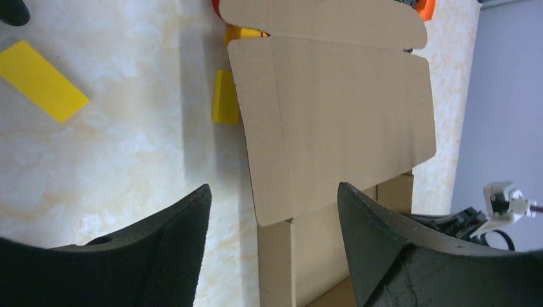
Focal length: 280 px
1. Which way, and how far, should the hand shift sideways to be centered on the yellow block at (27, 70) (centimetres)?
Probably 16.1 centimetres to the left.
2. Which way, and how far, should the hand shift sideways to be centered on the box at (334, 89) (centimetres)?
Probably 6.5 centimetres to the right.
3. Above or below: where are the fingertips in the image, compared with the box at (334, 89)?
In the image, the fingertips are below the box at (334, 89).
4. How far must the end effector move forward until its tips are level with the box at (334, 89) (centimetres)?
Estimated 17.3 centimetres.
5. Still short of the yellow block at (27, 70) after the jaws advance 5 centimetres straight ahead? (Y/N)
Y
